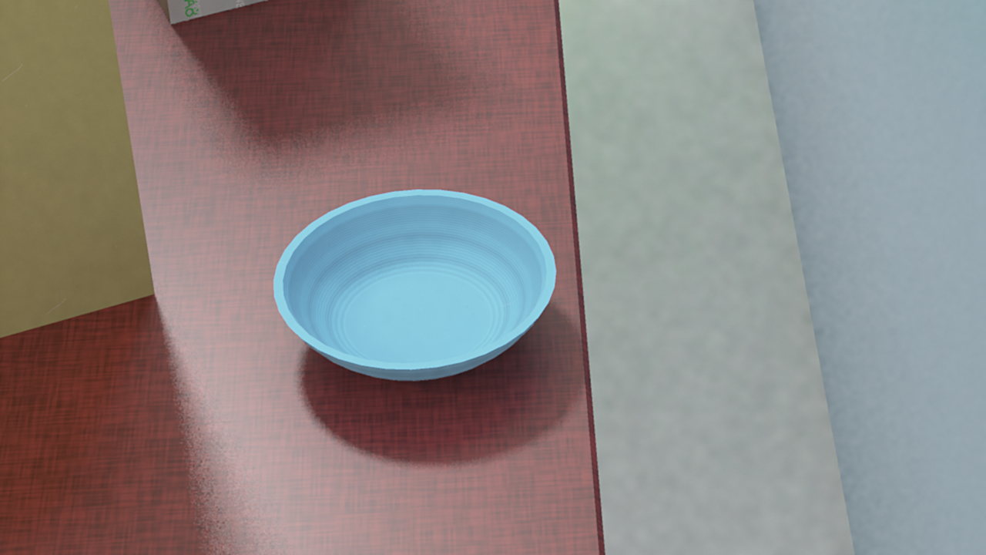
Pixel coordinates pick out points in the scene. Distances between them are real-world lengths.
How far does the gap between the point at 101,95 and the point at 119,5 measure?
20.0 cm

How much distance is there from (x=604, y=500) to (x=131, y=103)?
876mm

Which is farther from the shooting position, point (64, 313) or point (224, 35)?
point (224, 35)

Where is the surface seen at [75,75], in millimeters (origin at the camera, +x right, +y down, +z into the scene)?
(-132, -64, 862)

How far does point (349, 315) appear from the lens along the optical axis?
0.907 meters

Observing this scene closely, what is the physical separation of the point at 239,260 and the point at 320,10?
154 mm

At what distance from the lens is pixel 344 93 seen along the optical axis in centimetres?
101.2

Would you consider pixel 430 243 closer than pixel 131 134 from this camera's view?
Yes

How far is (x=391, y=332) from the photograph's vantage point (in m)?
0.899

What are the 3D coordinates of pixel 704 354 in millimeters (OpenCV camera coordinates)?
(151, 55, 1947)

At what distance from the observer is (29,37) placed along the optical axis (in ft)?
2.781

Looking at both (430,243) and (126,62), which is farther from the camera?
(126,62)

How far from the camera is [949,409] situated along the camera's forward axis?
1368 mm

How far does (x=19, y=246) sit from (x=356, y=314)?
0.113 meters

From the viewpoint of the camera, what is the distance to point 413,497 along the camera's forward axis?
2.769 ft

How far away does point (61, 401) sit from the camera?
2.905ft

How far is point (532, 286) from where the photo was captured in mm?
897

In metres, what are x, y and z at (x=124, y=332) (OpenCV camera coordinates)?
(-0.123, 0.018, 0.911)

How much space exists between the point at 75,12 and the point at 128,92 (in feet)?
0.559

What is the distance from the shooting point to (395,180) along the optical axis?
38.17 inches

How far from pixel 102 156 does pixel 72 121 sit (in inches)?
0.70
